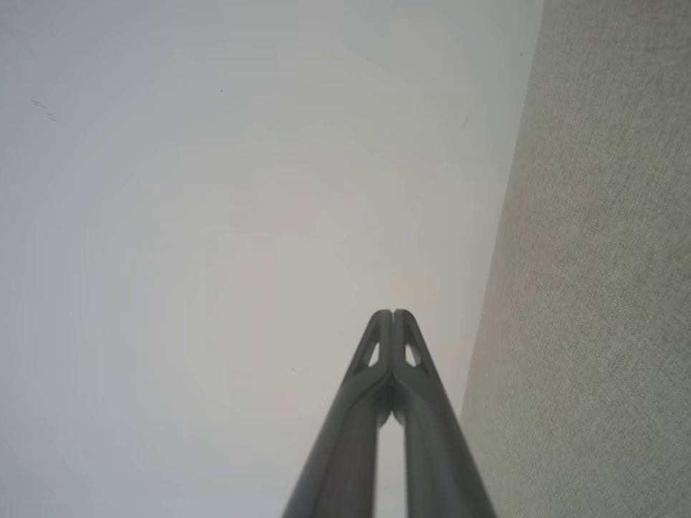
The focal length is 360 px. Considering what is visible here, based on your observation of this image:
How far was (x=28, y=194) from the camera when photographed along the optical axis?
19.93 inches

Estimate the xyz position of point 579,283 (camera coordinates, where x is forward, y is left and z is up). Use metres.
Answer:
(0.200, -0.142, -0.015)

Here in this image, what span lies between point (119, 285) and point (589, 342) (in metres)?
0.59

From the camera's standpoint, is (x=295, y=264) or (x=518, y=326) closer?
(x=518, y=326)

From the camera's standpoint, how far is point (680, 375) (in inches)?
5.04

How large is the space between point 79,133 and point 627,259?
0.58 metres

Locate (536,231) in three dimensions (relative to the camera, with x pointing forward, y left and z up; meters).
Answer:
(0.267, -0.152, 0.022)

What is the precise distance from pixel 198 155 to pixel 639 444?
0.52 meters

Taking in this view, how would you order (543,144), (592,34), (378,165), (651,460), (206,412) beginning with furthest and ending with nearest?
(206,412) → (378,165) → (543,144) → (592,34) → (651,460)

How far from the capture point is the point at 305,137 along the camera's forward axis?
0.47 m

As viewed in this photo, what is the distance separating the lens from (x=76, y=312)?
57.2 cm

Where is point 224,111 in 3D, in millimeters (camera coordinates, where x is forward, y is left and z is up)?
(462, 149, 184)

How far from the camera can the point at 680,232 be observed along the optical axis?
128 mm

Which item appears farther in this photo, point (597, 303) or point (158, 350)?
point (158, 350)

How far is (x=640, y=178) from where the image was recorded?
151 mm

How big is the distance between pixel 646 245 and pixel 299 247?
43.3cm

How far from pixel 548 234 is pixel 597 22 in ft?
0.44

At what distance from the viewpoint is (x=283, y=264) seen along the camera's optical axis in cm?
54.0

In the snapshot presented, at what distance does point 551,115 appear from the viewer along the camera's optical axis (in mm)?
247

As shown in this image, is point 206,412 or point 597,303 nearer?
point 597,303

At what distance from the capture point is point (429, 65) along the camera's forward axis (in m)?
0.43

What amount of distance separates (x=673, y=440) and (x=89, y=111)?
61.1cm

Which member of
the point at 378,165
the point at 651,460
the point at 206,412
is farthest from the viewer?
the point at 206,412
